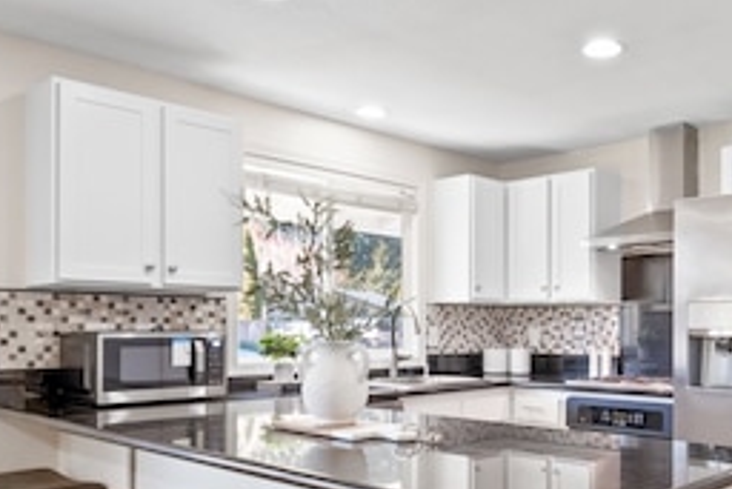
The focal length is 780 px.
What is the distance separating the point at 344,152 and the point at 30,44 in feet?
5.36

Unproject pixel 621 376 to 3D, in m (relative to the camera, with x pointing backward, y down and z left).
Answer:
(-4.54, 0.80, -1.57)

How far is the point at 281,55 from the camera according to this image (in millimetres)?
3587

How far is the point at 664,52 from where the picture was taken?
322cm

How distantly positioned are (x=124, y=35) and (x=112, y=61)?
0.38 metres

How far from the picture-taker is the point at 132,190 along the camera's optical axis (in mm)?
3503

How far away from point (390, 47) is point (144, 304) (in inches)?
64.2

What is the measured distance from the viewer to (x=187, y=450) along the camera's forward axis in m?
2.09

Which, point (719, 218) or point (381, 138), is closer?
point (719, 218)

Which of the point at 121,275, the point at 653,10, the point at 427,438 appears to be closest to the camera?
the point at 427,438

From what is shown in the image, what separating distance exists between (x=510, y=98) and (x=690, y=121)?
108cm

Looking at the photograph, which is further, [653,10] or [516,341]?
[516,341]

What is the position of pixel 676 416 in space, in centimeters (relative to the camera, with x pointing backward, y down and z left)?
(-335, 78, -142)

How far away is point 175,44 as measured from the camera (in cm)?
353

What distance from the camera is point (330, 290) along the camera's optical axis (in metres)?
2.48

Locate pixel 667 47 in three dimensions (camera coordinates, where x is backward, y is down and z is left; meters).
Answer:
(-3.16, -0.81, -1.25)

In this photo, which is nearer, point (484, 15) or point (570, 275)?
point (484, 15)

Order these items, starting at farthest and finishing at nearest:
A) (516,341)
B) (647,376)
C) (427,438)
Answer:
(516,341) > (647,376) > (427,438)

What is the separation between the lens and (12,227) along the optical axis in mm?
3491

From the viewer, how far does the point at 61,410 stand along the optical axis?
313 cm

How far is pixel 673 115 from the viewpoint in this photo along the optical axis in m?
4.13

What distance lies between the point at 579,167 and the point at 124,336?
9.93 ft

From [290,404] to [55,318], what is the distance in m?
1.10
